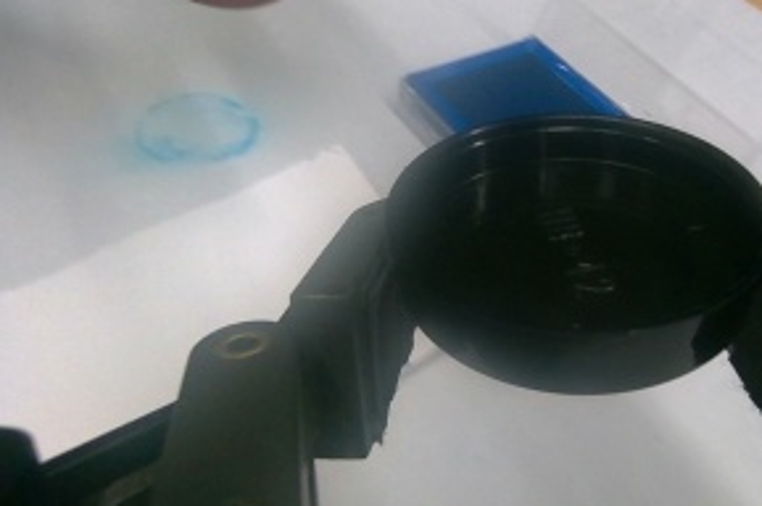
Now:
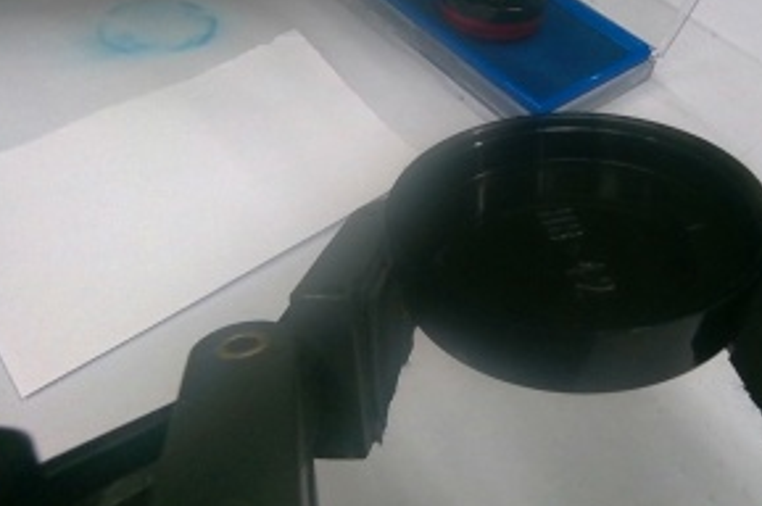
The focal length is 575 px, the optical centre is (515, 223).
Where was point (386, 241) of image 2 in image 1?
on the gripper
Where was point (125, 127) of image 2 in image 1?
[156, 255]
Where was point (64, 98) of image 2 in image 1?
[96, 216]
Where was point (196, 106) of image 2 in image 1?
[231, 231]
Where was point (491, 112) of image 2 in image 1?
hidden
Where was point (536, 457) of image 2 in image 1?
out of view
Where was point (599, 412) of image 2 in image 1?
out of view
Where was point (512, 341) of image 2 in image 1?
on the gripper
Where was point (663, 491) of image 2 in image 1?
out of view
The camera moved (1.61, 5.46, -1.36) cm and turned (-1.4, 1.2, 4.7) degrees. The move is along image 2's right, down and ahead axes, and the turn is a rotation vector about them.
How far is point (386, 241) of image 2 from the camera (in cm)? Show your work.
In image 1: it moves with the camera, so can't triangulate
Estimated depth ~ 8.8 cm
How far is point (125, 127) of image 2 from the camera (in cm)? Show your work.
In image 1: (156, 255)
Lens distortion: small
Corrected for the turn = (156, 255) rotated by (1.4, -1.2, -4.7) degrees = (143, 271)
Disparity in y = 271 - 127 = 144 px
Pixels from centre = 271 - 223 = 48 px
Depth = (focal length * move down - pixels from centre * move ahead) / disparity = (575 * 5.46 - 48 * (-1.36)) / 144 = (3139.5 - (-65.28)) / 144 = 3204.78 / 144 = 22.3 cm
